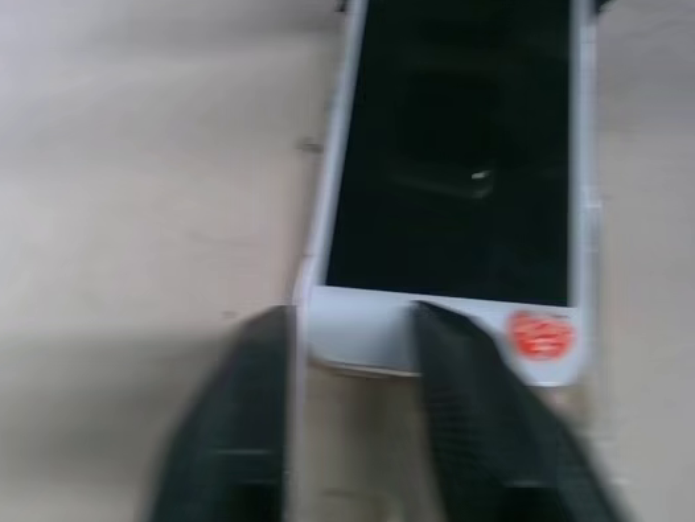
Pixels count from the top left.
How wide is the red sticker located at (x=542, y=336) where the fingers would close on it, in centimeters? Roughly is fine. Roughly 1 centimeter
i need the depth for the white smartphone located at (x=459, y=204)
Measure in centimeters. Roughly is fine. Roughly 10 centimeters
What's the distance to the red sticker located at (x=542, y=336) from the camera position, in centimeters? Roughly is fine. Roughly 10 centimeters
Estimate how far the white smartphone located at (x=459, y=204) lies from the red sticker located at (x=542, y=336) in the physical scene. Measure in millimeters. Roughly 30 millimeters
